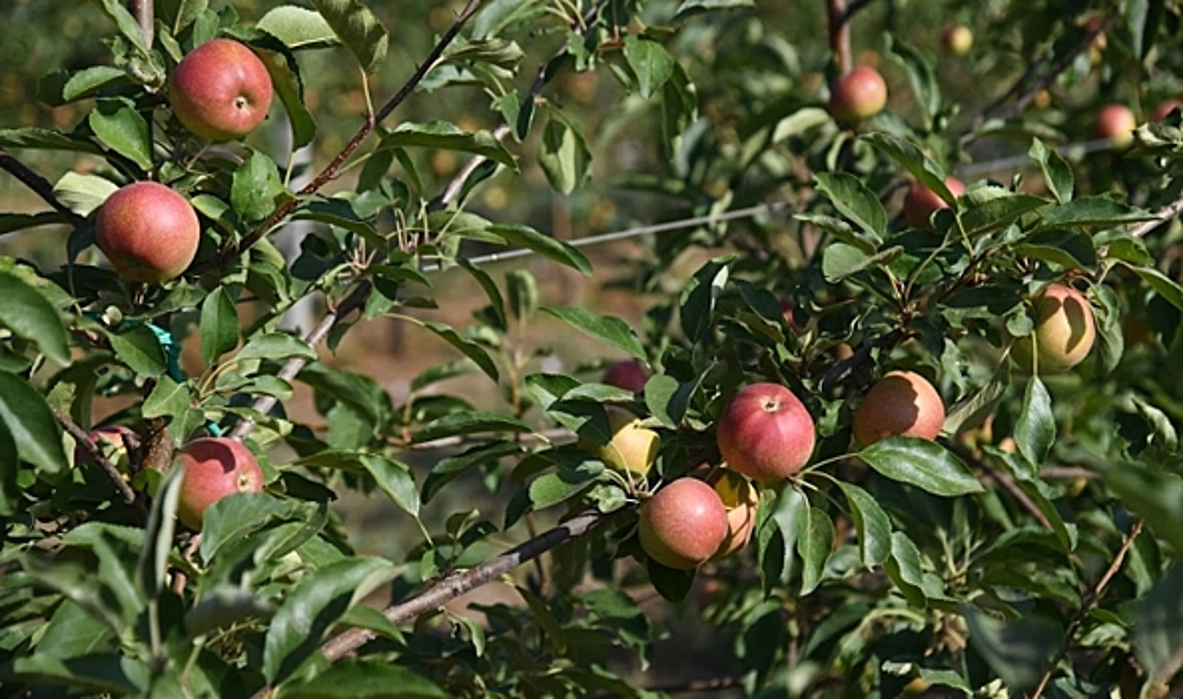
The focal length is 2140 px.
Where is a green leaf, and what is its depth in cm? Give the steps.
Pixel: (447, 140)
Opposite edges: (386, 132), (515, 158)
Apparent size = sqrt((515 - 386)^2 + (158 - 132)^2) = 132 px
True size ≈ 9.3 cm
Depth = focal length * true size / apparent size = 2140 * 9.3 / 132 = 150.8 cm
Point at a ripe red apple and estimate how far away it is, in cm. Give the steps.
Pixel: (220, 90)
Opposite edges: (172, 104), (270, 76)
Apparent size = sqrt((270 - 172)^2 + (104 - 76)^2) = 102 px
True size ≈ 6.9 cm
Depth = focal length * true size / apparent size = 2140 * 6.9 / 102 = 144.8 cm
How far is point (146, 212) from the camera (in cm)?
142.4
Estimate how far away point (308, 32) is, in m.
1.577
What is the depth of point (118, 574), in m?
1.224
